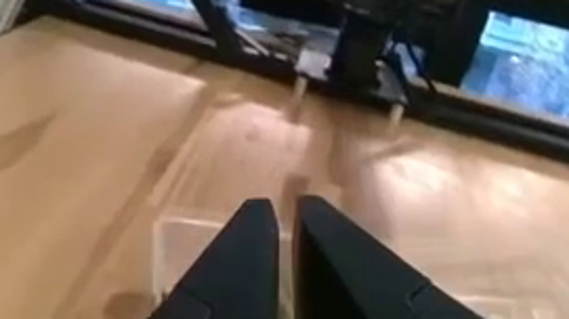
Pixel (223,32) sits 30.2 in from the camera.
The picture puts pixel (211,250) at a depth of 3.3 in.
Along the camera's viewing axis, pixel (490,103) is 33.8 in out.
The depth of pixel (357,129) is 27.5 in.
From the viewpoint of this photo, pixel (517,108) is 34.5 in away.
